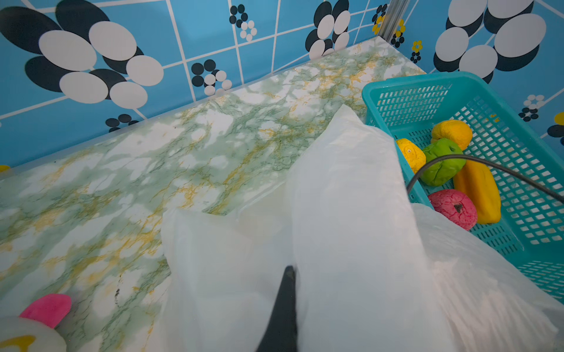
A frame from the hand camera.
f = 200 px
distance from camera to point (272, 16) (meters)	0.417
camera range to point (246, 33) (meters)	0.412
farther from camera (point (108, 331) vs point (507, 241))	point (507, 241)
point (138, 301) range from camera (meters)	0.258
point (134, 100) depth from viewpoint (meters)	0.381
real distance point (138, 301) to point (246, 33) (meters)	0.459
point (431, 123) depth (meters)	0.449
